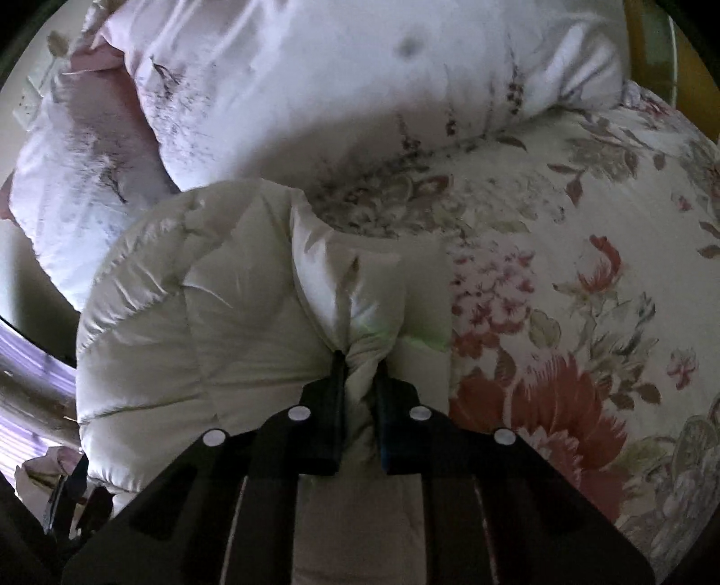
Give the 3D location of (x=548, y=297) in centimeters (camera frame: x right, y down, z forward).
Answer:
(9.9, 0.1, 12.0)

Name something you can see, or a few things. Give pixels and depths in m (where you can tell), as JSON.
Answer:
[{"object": "bedspread", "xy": [585, 270], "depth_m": 0.116}, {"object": "coat", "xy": [234, 315]}]

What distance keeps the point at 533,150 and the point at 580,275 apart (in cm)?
13.9

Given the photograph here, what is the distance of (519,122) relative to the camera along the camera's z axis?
184 millimetres

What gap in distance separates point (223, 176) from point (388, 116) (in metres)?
0.148

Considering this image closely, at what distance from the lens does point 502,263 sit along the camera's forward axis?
140 mm

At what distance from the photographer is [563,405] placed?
0.103 metres

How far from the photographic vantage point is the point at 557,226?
13.9cm

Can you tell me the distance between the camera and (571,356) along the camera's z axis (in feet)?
0.359

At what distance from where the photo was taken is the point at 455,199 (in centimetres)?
17.6

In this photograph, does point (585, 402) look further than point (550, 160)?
No

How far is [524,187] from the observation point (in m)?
0.167

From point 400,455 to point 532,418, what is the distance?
9.2 centimetres

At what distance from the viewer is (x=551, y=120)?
0.189 meters

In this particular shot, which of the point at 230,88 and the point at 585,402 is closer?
the point at 585,402

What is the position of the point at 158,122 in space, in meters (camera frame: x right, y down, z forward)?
(-0.204, -0.176, 0.184)
